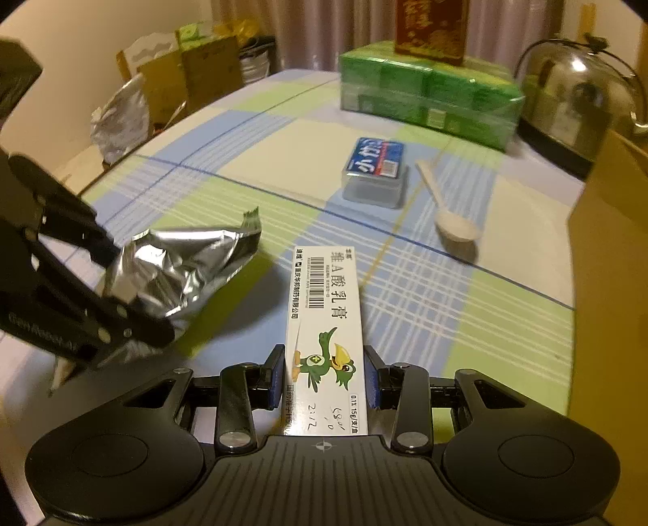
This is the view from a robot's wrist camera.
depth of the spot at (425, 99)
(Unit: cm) 34.6 centimeters
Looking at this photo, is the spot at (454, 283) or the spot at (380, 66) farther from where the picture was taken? The spot at (380, 66)
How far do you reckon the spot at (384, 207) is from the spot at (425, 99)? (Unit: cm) 21.3 centimeters
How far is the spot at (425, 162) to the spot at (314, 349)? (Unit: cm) 28.1 centimeters
